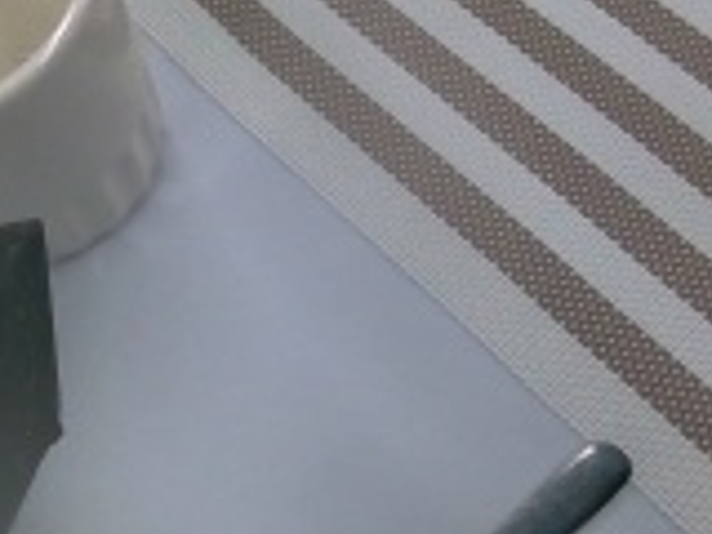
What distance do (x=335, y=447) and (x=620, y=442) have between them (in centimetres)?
5.7

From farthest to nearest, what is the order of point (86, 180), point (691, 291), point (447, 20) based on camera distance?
1. point (447, 20)
2. point (691, 291)
3. point (86, 180)

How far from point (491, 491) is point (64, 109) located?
0.11 metres

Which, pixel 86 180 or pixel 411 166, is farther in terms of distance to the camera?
pixel 411 166

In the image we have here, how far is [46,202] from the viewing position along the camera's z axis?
185 mm

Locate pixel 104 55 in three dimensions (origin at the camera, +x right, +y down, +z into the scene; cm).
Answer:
(-4.5, -3.8, 16.8)

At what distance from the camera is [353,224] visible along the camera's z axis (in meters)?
0.21

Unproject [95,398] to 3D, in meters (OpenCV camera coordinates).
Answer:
(-0.055, 0.027, 0.202)

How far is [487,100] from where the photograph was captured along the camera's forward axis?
0.742 ft

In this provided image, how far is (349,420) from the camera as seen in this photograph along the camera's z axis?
200 mm

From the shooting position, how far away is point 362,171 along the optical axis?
0.722ft

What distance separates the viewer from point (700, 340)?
205 mm

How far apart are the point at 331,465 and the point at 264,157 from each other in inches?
2.80

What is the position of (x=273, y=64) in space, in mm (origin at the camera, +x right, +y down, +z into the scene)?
(-20, -49, 230)

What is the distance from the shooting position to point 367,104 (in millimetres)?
226

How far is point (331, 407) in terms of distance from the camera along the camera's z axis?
20.1cm

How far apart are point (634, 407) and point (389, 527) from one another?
2.18 inches

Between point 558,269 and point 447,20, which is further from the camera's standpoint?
point 447,20

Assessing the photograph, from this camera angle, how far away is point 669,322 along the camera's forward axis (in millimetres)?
207

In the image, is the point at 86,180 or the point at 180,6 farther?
the point at 180,6

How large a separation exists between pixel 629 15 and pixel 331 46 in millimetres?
73

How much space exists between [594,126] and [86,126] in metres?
0.12

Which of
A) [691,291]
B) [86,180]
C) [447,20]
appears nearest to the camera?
[86,180]
